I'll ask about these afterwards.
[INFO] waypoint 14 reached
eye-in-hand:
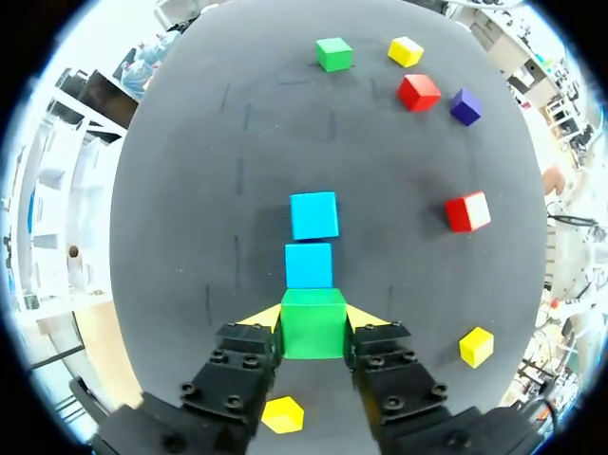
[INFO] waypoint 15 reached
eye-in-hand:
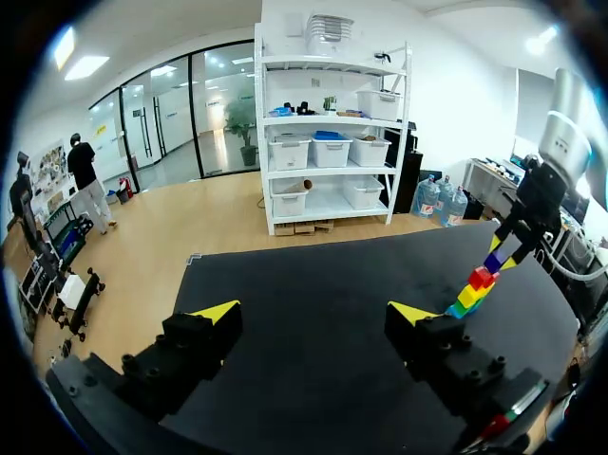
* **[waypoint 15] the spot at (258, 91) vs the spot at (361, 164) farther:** The spot at (361, 164)
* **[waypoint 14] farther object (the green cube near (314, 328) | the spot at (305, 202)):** The spot at (305, 202)
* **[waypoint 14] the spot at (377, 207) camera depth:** 0.160 metres
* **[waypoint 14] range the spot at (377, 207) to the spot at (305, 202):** 0.065 metres
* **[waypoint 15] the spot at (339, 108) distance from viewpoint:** 1.594 metres
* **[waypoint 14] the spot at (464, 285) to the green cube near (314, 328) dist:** 0.169 metres
